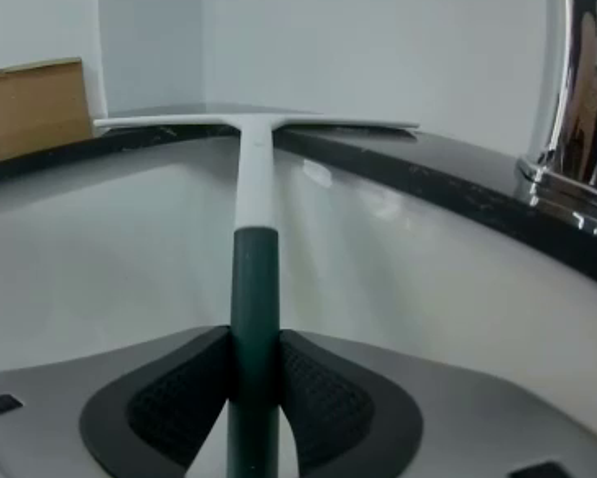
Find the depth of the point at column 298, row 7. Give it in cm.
22.4
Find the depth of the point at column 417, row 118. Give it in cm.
19.8
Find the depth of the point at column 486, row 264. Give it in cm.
9.2
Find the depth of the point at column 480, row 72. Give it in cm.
14.5
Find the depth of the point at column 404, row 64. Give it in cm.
18.3
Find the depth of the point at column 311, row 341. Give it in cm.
9.8
